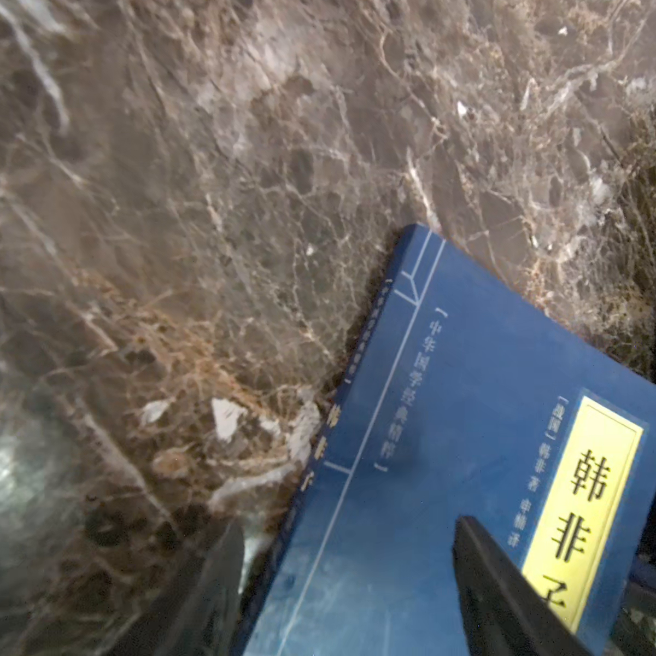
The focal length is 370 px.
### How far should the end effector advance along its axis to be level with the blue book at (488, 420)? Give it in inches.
1.3 in

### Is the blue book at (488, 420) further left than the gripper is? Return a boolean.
False

